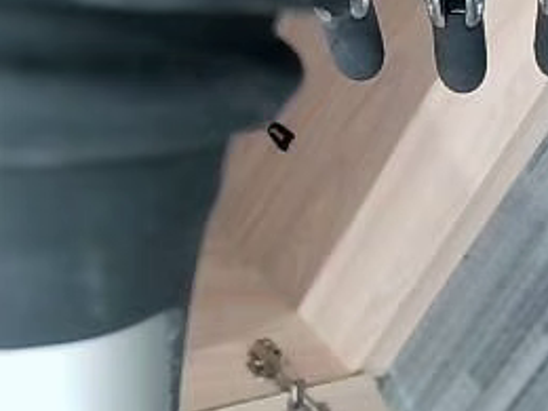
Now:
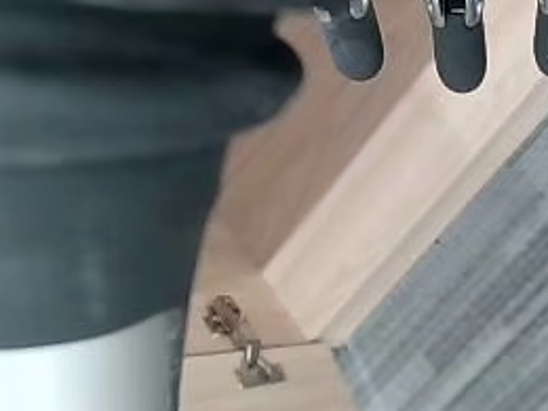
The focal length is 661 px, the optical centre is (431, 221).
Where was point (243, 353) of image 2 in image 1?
[288, 394]
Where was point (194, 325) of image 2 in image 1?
[232, 373]
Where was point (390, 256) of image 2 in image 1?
[420, 276]
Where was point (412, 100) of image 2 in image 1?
[423, 116]
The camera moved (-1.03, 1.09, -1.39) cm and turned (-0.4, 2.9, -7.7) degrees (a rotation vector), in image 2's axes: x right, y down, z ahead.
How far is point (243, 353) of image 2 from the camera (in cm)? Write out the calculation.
Match in image 1: (288, 394)
Lens distortion: small
Without the rotation = (288, 394) rotated by (0.4, -2.9, 7.7) degrees = (231, 368)
Disparity in y = 368 - 353 = 15 px
Pixels from centre = 368 - 221 = 147 px
Depth = (focal length * move down - pixels from centre * move ahead) / disparity = (661 * 1.09 - 147 * (-1.39)) / 15 = (720.49 - (-204.33)) / 15 = 924.82 / 15 = 61.7 cm
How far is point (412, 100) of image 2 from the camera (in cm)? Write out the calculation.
Match in image 1: (423, 116)
Lens distortion: small
Without the rotation = (423, 116) rotated by (0.4, -2.9, 7.7) degrees = (404, 109)
Disparity in y = 109 - 100 = 9 px, too small to triangulate
Estimated depth ≈ 66.7 cm
